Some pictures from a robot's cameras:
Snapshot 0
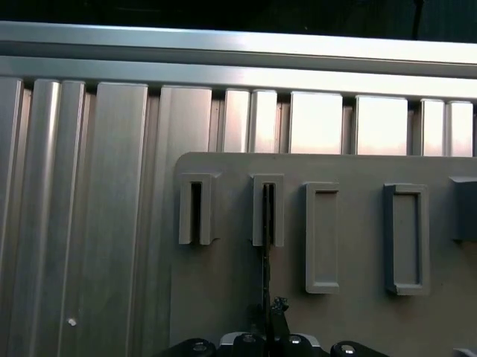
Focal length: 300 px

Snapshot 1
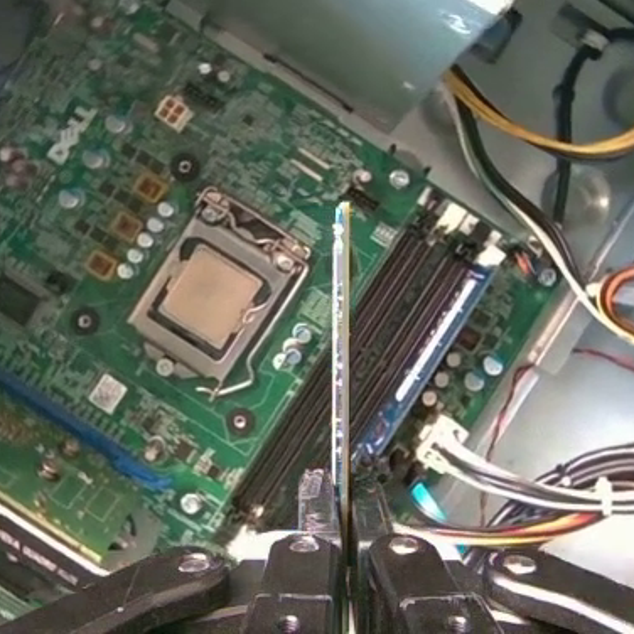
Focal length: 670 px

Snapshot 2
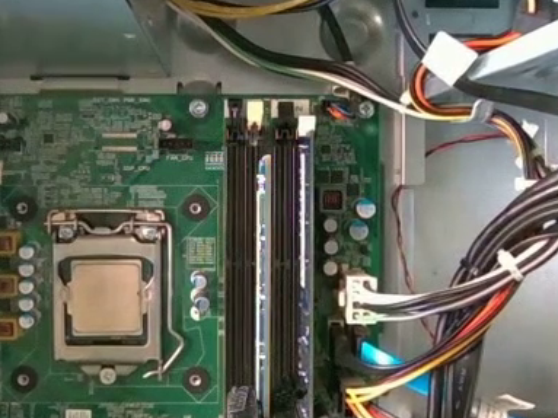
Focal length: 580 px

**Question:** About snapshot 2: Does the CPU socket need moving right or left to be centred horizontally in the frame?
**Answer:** right

